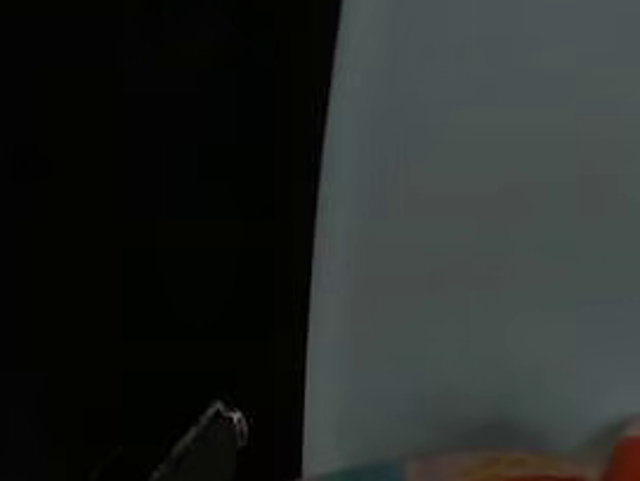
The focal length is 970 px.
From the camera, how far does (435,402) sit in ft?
1.402

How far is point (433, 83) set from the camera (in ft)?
1.278

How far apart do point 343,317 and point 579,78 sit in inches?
5.61

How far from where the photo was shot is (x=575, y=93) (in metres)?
0.386

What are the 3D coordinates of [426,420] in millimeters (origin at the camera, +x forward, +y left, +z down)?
(430, -48, 82)

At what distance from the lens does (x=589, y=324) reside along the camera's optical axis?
1.359 feet

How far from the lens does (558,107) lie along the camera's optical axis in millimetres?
388

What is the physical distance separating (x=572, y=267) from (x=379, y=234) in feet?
0.279

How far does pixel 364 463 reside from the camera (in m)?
0.438

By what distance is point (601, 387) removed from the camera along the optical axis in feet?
1.371

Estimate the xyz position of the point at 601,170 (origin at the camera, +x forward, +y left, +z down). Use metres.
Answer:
(0.396, -0.117, -0.029)

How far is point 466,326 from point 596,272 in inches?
2.42

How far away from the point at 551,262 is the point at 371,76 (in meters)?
0.110

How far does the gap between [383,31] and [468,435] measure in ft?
0.588

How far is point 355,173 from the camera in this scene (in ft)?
1.335

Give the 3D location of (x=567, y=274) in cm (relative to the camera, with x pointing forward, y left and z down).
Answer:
(41.1, -10.7, 1.5)

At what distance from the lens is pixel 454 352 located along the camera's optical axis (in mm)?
423

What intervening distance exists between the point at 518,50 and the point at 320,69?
8.1 centimetres
